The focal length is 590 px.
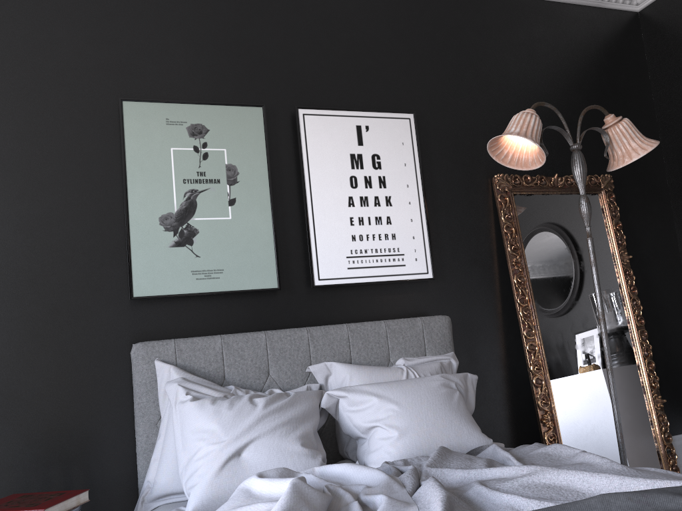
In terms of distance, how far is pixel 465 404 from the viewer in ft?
9.45

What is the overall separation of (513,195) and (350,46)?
1.43 metres

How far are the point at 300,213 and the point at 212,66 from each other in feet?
3.21

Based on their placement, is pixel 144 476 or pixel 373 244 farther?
pixel 373 244

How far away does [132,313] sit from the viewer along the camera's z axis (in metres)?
3.04

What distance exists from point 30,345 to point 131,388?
1.70 ft

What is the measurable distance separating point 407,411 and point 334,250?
1108mm

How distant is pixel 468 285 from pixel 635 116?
201cm

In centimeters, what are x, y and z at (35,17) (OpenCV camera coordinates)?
(-160, -131, 310)

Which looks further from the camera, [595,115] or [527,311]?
[595,115]

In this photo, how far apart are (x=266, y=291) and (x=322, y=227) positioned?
50 centimetres

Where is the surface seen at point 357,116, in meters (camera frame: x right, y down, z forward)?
(0.10, -0.92, 3.60)

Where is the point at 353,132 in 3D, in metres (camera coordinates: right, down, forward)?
(0.08, -0.81, 3.57)

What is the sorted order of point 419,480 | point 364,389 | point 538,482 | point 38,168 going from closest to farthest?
point 538,482 → point 419,480 → point 364,389 → point 38,168

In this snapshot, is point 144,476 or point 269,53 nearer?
point 144,476

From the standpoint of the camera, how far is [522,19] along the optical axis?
4.22m

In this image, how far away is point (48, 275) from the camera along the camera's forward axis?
2936 millimetres

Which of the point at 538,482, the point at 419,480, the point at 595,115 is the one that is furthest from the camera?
the point at 595,115

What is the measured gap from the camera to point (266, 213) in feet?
10.9

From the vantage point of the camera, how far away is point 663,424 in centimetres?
384

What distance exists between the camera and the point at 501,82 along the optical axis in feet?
13.3

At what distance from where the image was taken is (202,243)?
10.4 ft

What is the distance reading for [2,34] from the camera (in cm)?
303
